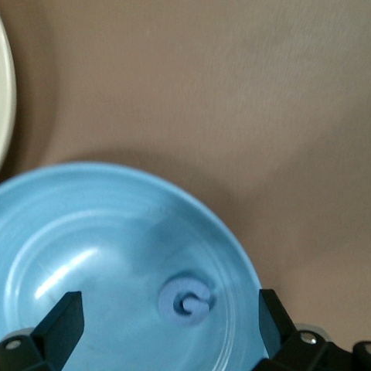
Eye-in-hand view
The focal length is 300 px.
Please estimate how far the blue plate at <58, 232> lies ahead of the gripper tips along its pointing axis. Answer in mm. 27 mm
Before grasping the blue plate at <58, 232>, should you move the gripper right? no
